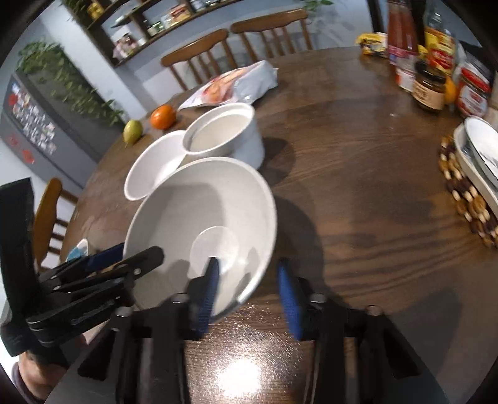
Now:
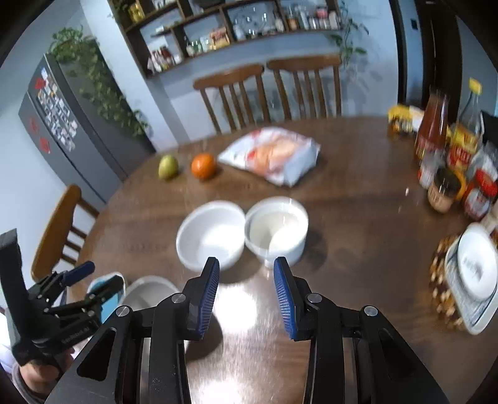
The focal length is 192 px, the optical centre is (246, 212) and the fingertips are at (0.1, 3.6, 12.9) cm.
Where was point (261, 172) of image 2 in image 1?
[215, 102]
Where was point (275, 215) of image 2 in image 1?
[218, 121]
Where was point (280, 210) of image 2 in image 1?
[223, 116]
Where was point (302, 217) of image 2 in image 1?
[248, 113]
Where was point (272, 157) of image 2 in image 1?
[223, 84]
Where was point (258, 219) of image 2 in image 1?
[200, 131]
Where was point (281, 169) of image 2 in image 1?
[233, 92]
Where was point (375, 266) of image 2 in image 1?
[366, 165]
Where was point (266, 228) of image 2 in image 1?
[210, 135]
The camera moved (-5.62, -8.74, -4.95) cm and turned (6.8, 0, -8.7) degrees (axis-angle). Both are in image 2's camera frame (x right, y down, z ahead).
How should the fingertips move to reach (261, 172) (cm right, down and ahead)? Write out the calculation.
Match in image 1: (215, 102)
Lens distortion: too large to triangulate
Estimated depth ≈ 37.0 cm
Right of the camera ≈ 3.0 cm
Down from the camera ≈ -8.0 cm
Offset = (right, down, depth) − fingertips = (3.0, -8.0, 37.0) − (0.1, 3.6, 12.9) = (2.9, -11.6, 24.1) cm
Between the fingers? no
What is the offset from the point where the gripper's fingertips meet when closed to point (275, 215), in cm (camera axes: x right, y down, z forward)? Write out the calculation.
Match in image 1: (218, 121)
Lens distortion: too large to triangulate
Estimated depth ≈ 27.8 cm
Right of the camera = (x − centre x) × depth / focal length = (275 − 246) × 27.8 / 192 = 4.2 cm
Down from the camera = (y − centre y) × depth / focal length = (215 − 212) × 27.8 / 192 = 0.4 cm
Offset = (right, down, depth) − fingertips = (4.2, 0.4, 27.8) − (0.1, 3.6, 12.9) = (4.1, -3.2, 14.9) cm
Between the fingers? no
